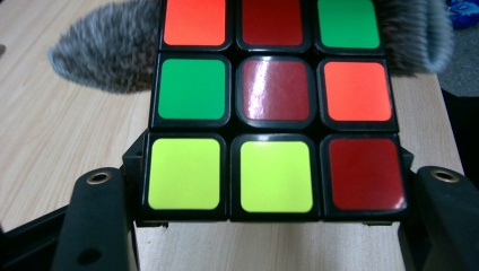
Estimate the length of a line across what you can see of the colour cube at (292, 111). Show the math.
True span: about 7.4 cm
Opposite edges: (150, 111), (394, 111)
Span in pixels = 394 - 150 = 244 px
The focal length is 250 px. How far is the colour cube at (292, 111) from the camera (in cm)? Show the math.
Distance = focal length * true span / span in pixels = 250 * 7.4 / 244 = 7.6 cm
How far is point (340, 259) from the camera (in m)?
0.142
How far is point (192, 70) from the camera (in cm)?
7.6
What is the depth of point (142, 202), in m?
0.068
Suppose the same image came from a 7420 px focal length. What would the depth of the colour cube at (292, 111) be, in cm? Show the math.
Distance = focal length * true span / span in pixels = 7420 * 7.4 / 244 = 225.0 cm
